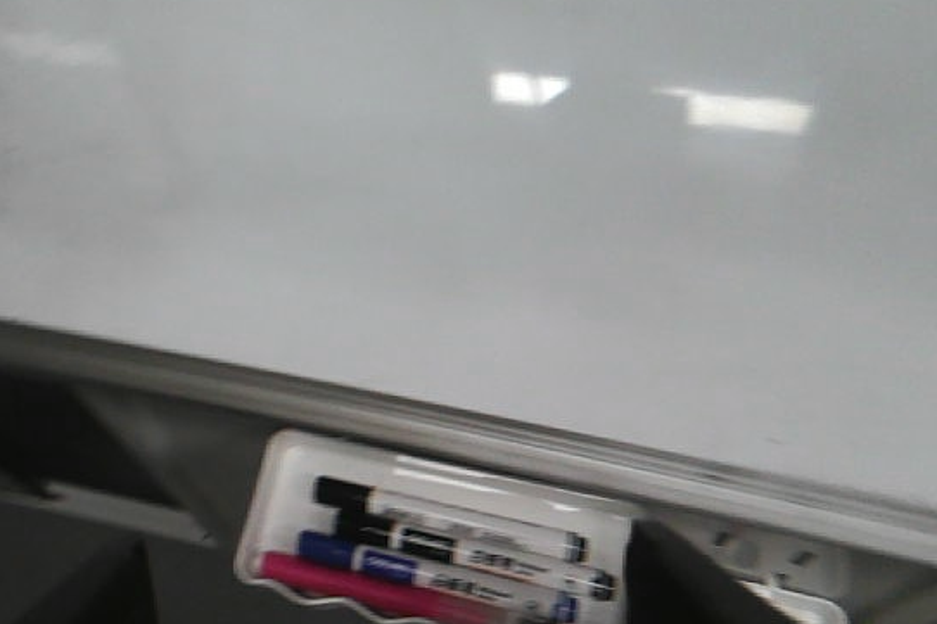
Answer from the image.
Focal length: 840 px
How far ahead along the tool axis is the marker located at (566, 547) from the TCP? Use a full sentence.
Ignoring sideways offset, the marker located at (566, 547) is ahead of the fingertips along the gripper's pointing direction by 26.4 centimetres.
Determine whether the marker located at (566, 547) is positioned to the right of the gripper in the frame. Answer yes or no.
Yes
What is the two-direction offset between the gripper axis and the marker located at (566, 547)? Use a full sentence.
The sideways and vertical offset from the gripper's axis to the marker located at (566, 547) is 9.1 centimetres right and 16.7 centimetres down.
